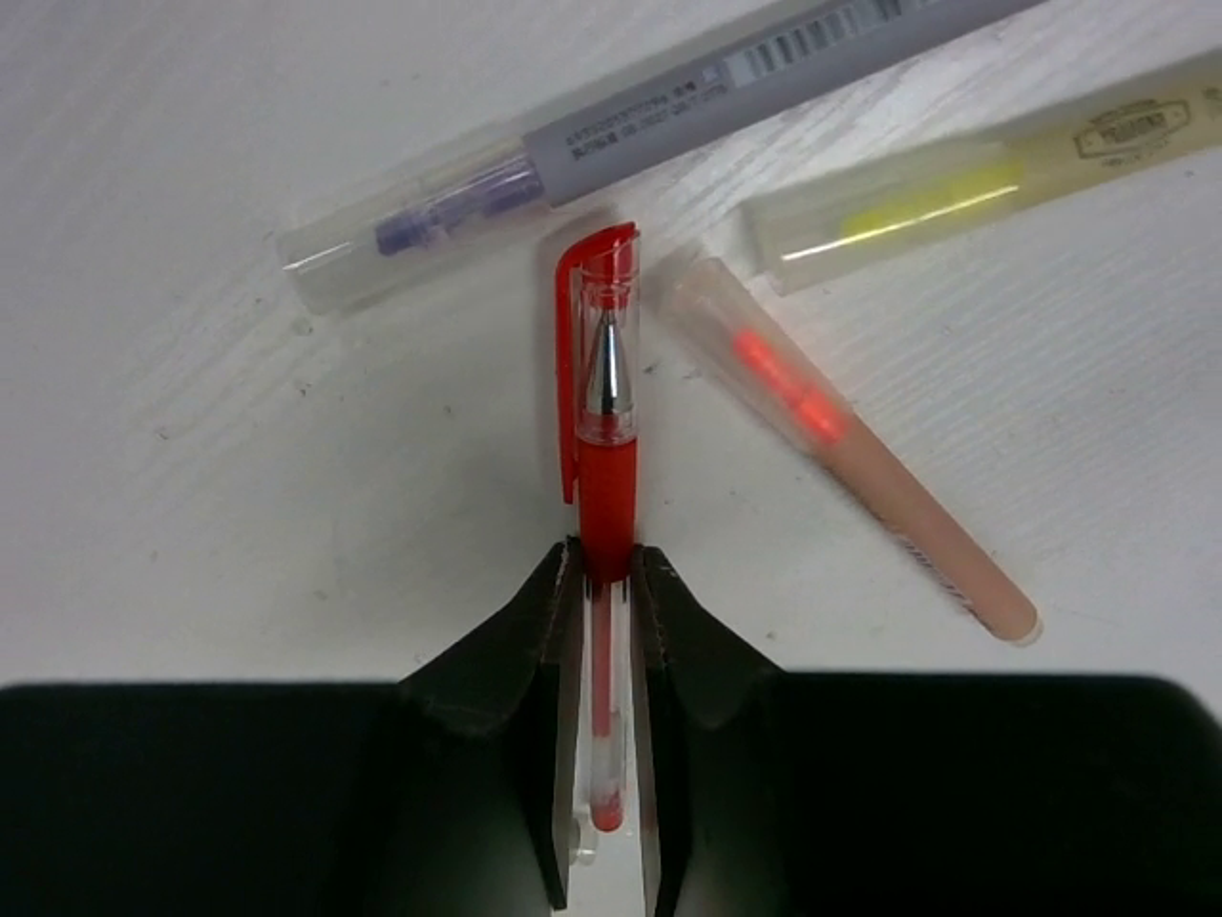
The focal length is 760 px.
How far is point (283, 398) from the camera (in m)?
0.124
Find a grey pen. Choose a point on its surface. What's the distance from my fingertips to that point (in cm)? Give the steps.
Where the fingertips would meet: pixel (604, 561), depth ≈ 14.9 cm
Grey pen: pixel (363, 249), depth ≈ 11.3 cm
Forward = object depth − fingertip depth = 11.3 − 14.9 = -3.6 cm
Right of the fingertips ≈ -3.6 cm
Down from the fingertips ≈ -5.2 cm
Distance = √(forward² + right² + down²) = √((-3.6)² + (-3.6)² + (-5.2)²) = 7.3 cm
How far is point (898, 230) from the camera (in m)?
0.118
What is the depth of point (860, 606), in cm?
16.6
